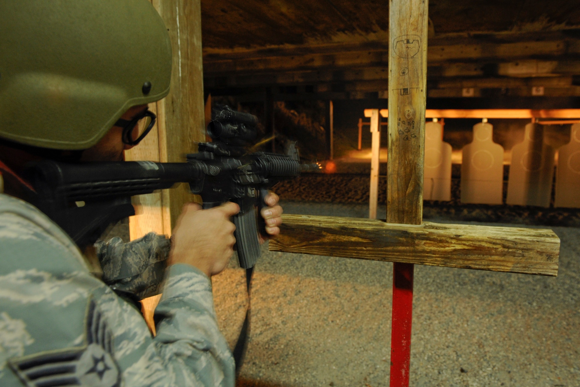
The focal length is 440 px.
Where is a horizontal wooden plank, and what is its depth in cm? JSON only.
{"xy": [422, 242], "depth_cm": 105.8}
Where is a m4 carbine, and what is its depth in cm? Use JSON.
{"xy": [203, 173], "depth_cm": 94.5}
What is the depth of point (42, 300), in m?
0.563
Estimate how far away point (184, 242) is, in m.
0.794
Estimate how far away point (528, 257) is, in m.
0.995
